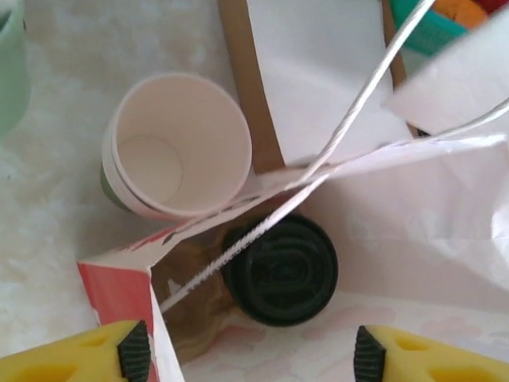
* **the round black lid at [281, 270] vs the brown cardboard carrier at [237, 65] nearest fingers:** the round black lid
